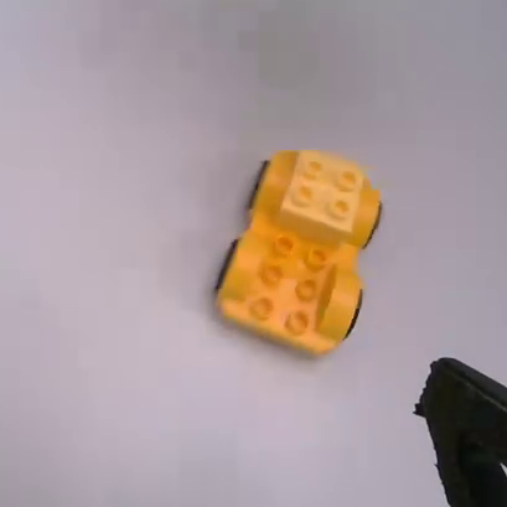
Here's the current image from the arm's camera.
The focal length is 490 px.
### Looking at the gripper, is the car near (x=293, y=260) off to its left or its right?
Confirmed: right.

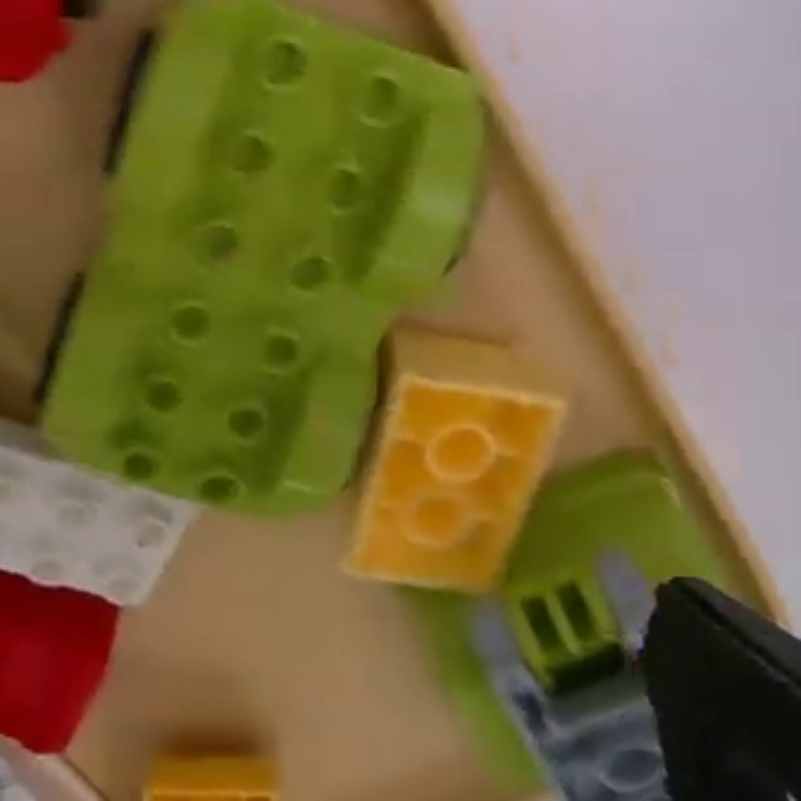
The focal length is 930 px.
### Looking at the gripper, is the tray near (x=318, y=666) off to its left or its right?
Confirmed: right.

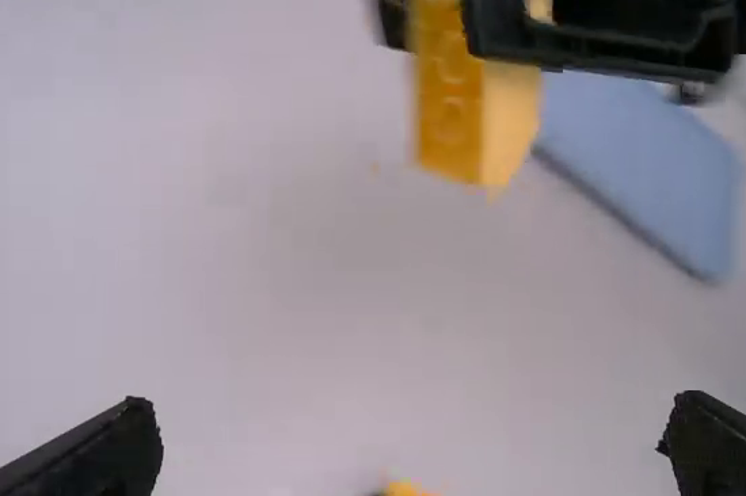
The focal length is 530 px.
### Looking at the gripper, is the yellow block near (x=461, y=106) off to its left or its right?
Confirmed: right.

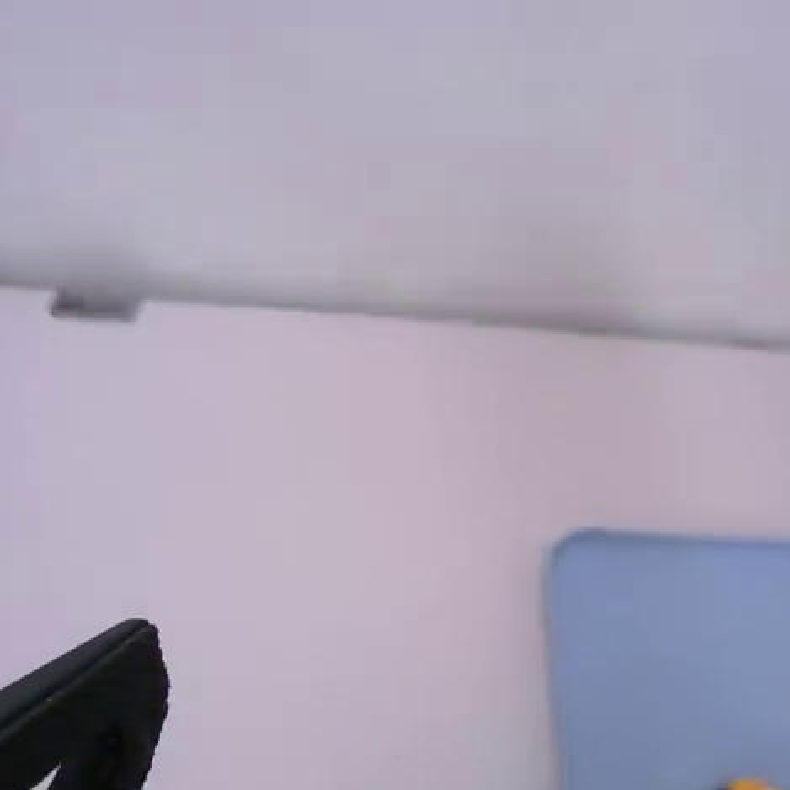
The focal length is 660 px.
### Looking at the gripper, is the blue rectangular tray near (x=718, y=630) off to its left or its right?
Confirmed: right.

